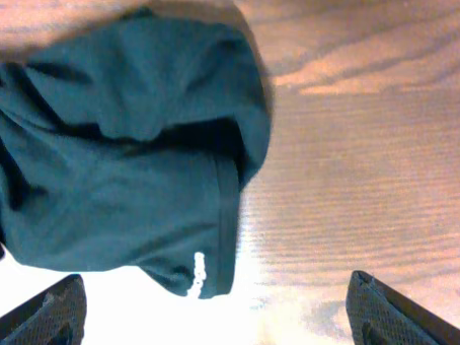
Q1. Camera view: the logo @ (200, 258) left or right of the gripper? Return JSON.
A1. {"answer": "left"}

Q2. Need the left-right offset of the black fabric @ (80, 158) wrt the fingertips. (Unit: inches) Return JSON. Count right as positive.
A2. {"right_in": -3.8}

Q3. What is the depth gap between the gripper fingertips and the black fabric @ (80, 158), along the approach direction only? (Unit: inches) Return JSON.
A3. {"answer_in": 5.9}

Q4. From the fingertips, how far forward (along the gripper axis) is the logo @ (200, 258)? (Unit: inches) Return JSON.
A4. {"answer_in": 5.5}

